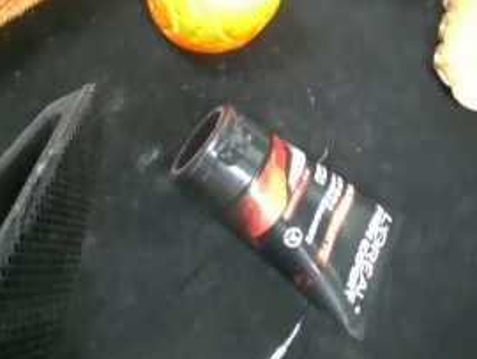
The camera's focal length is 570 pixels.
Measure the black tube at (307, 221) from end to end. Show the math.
Real size ≈ 12.7 cm
Edge pixels: (197, 129), (378, 280)
Size in pixels = √((378 − 197)² + (280 − 129)²) = 236 px
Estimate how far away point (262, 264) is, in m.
0.295
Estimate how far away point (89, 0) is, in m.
0.323
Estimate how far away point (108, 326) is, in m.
0.259
